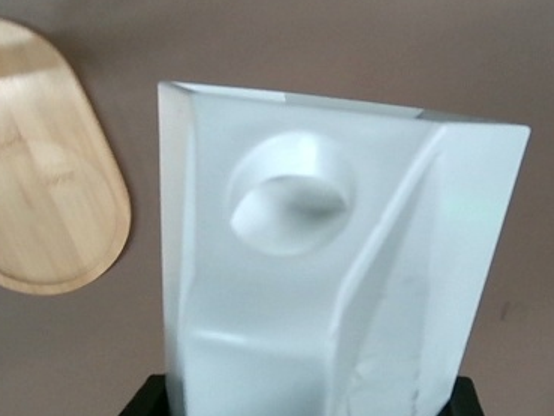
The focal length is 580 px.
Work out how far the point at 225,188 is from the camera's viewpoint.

Roughly 11.1 centimetres from the viewpoint.

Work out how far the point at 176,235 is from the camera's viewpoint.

Roughly 11.7 centimetres from the viewpoint.

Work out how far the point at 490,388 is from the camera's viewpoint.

Roughly 57.1 centimetres from the viewpoint.

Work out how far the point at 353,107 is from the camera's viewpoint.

Roughly 11.4 centimetres from the viewpoint.

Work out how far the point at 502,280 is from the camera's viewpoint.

Roughly 53.9 centimetres from the viewpoint.

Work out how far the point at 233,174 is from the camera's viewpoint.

Roughly 11.1 centimetres from the viewpoint.

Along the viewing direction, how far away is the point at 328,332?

Roughly 9.8 centimetres.

